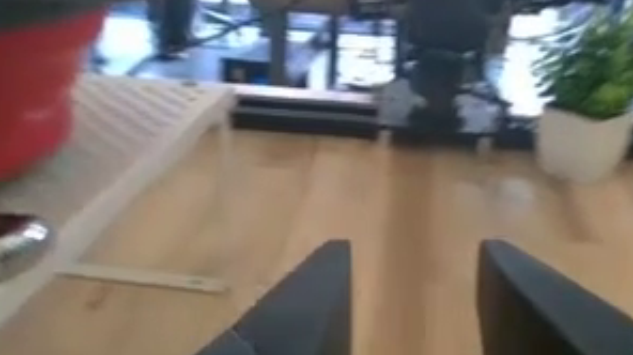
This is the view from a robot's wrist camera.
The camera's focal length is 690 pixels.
The spot at (x=619, y=182) has a depth from the camera of 0.656 meters.
Comparing the spot at (x=45, y=191) with the spot at (x=249, y=112), the object at greater depth is the spot at (x=249, y=112).
The spot at (x=300, y=229) lies at a distance from the spot at (x=619, y=182) of about 0.328 meters.
Weighing the spot at (x=212, y=291) against the spot at (x=319, y=311) for camera distance, the nearer is the spot at (x=319, y=311).
The distance between the lens and the spot at (x=58, y=11) is 0.217 meters.
The spot at (x=300, y=229) is at a depth of 0.546 meters.
Going straight from the spot at (x=212, y=291) to the spot at (x=319, y=311) covers 0.392 meters.
